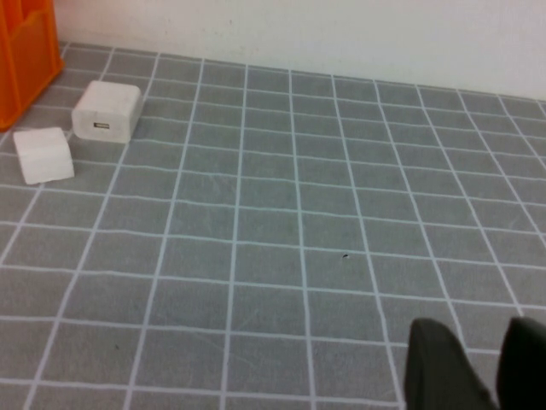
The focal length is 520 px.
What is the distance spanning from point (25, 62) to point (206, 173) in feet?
0.579

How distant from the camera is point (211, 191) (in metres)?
0.396

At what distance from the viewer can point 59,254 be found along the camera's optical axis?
330 mm

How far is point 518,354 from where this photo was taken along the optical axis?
110 millimetres

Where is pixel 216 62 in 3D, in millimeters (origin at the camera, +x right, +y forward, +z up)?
(-59, 558, 165)

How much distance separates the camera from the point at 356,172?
44.1 cm

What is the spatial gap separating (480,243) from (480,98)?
0.821 ft

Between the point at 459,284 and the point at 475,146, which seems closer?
the point at 459,284

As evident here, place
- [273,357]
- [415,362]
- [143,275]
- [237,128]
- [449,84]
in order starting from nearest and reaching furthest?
[415,362] → [273,357] → [143,275] → [237,128] → [449,84]

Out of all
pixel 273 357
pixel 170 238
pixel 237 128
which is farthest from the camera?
pixel 237 128

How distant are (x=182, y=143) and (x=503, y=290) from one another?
0.273 metres

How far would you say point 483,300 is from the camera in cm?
35.0

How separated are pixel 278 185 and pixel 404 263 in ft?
0.379

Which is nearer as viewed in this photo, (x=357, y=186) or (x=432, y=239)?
(x=432, y=239)

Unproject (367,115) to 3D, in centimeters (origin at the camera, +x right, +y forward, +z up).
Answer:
(9.5, 51.7, 10.0)

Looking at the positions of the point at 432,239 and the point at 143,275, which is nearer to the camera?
the point at 143,275

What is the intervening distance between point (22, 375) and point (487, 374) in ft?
0.842

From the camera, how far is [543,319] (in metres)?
0.343

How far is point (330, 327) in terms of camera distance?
1.032 ft

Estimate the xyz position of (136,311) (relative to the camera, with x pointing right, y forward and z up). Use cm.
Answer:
(-7.9, 30.5, -5.6)

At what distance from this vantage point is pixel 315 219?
0.388 meters

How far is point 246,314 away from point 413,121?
300mm

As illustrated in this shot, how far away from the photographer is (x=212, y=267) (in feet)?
1.108
